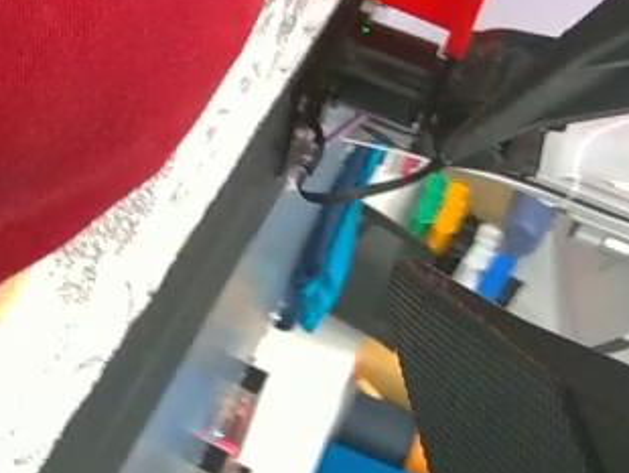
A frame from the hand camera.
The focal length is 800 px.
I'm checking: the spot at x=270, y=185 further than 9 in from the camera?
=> Yes.
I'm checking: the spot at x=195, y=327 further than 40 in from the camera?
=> No.
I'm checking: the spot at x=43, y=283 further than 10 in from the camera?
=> No.
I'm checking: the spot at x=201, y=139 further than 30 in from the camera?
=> No.
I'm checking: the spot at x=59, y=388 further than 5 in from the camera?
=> Yes.
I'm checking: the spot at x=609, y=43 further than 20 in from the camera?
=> No.
